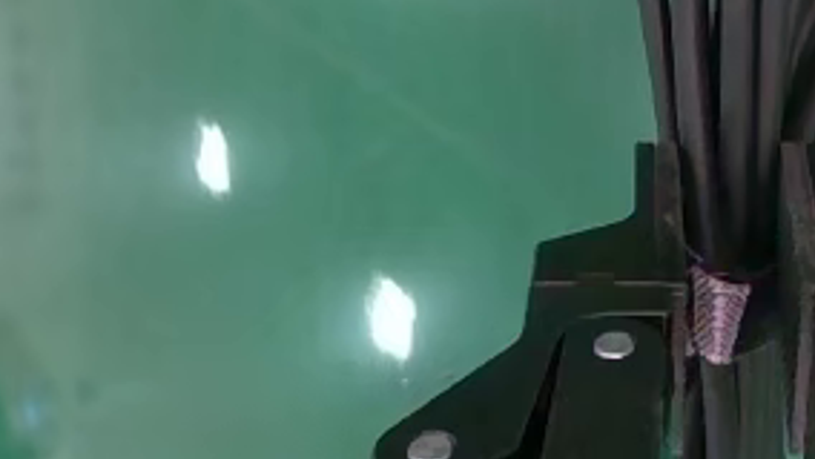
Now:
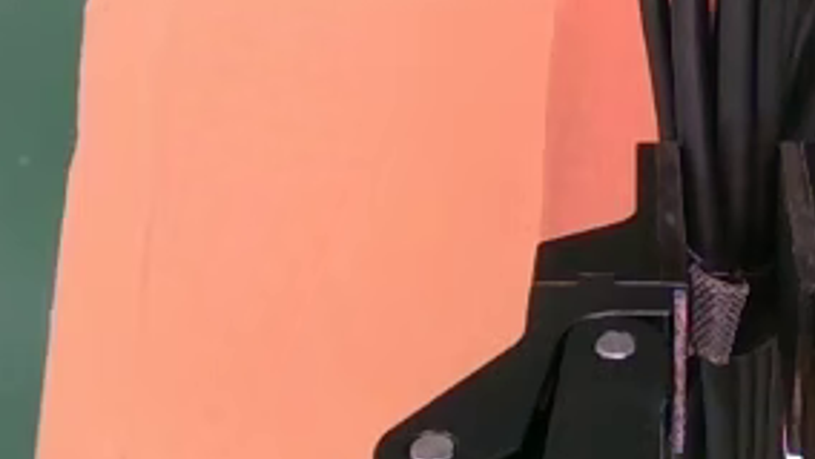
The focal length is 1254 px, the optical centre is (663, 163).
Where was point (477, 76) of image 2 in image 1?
out of view
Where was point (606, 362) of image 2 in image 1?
on the gripper
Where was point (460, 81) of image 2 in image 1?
out of view
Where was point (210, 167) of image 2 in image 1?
out of view
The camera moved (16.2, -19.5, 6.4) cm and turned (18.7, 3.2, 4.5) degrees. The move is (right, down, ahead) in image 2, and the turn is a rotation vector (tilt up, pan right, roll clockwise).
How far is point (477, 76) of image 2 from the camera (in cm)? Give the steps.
In image 1: out of view, so can't triangulate
Depth ≈ 32.0 cm
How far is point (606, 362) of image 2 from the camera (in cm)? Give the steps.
In image 1: it moves with the camera, so can't triangulate
Depth ≈ 11.9 cm
